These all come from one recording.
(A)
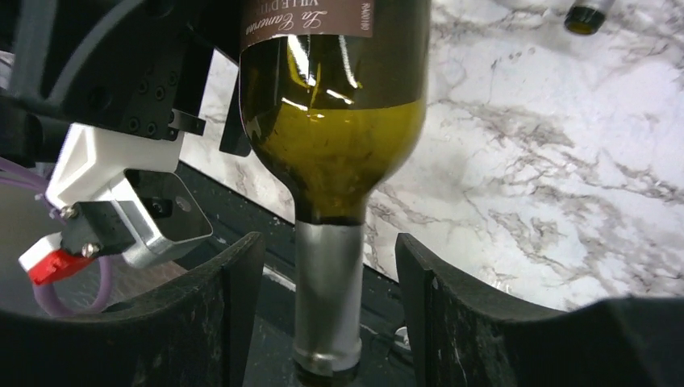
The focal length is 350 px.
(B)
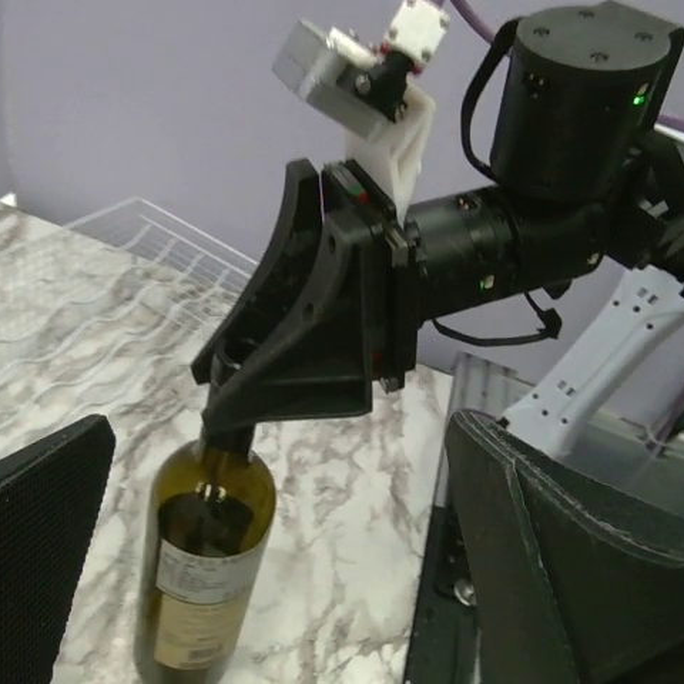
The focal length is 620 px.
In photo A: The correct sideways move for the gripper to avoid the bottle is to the left.
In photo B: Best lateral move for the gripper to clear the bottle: right.
